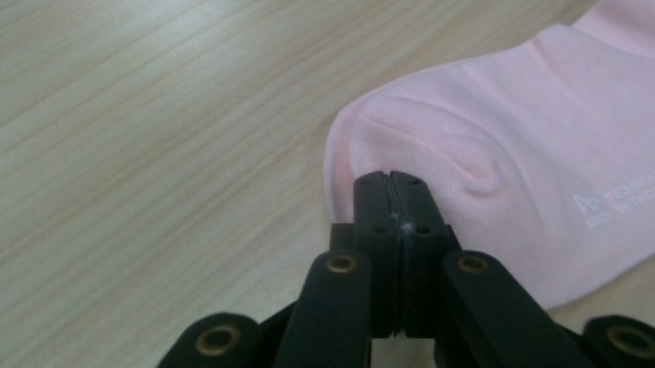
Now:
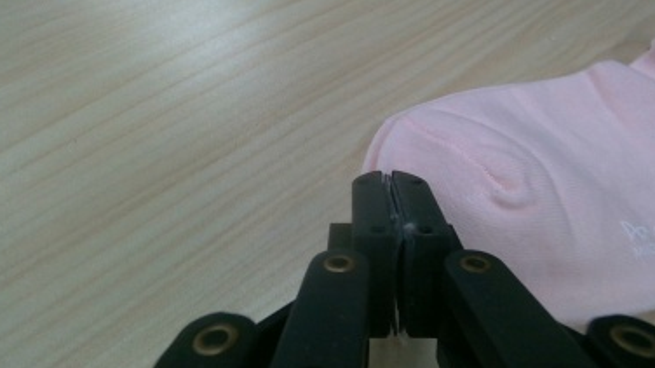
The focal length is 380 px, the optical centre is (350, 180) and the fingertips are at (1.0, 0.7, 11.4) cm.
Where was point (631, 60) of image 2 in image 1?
[575, 19]
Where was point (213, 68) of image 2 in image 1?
[187, 43]
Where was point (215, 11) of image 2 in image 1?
out of view
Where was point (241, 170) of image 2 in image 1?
[221, 141]
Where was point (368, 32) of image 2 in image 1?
out of view
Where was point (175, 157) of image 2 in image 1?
[156, 133]
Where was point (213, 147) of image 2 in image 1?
[192, 121]
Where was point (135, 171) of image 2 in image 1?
[118, 148]
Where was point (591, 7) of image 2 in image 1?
out of view
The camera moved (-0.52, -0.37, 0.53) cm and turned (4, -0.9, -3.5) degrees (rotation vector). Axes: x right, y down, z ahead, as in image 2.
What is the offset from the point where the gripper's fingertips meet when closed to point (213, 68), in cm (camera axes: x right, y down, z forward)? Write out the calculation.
In image 1: (187, 43)
Lens distortion: small
Without the rotation = (187, 43) rotated by (-4, 0.9, 3.5) degrees = (205, 64)
Disparity in x = 205 − 213 = -8 px, too small to triangulate
Depth by eye ≈ 14.9 cm
Right of the camera = (x − centre x) × depth ÷ focal length = (213 − 350) × 14.9 ÷ 380 = -5.4 cm
Down from the camera = (y − centre y) × depth ÷ focal length = (68 − 180) × 14.9 ÷ 380 = -4.4 cm
From the fingertips = (right, down, depth) − fingertips = (-5.4, -4.4, 14.9) − (1.0, 0.7, 11.4) = (-6.4, -5.1, 3.5) cm
Between the fingers? no
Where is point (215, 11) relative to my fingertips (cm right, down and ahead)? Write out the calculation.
In image 1: out of view, so can't triangulate
Depth by eye ≈ 16.5 cm
Right of the camera = (x − centre x) × depth ÷ focal length = (215 − 350) × 16.5 ÷ 380 = -5.9 cm
Down from the camera = (y − centre y) × depth ÷ focal length = (11 − 180) × 16.5 ÷ 380 = -7.3 cm
From the fingertips = (right, down, depth) − fingertips = (-5.9, -7.3, 16.5) − (1.0, 0.7, 11.4) = (-6.9, -8.0, 5.1) cm
Between the fingers? no
